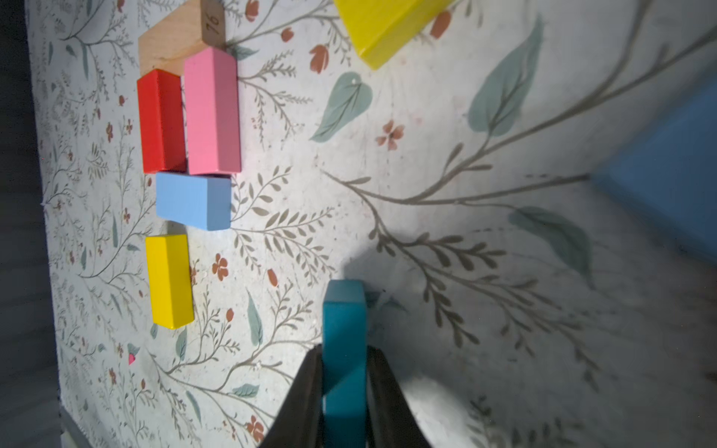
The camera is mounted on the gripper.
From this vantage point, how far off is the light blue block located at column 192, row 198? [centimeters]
14.7 centimeters.
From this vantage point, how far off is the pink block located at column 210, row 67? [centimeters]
13.1 centimeters.
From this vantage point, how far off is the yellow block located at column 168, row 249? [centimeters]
17.1 centimeters.
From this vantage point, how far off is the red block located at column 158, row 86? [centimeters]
16.2 centimeters.
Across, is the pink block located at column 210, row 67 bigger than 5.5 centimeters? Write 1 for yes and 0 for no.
0
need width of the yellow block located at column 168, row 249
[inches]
1.2 inches.
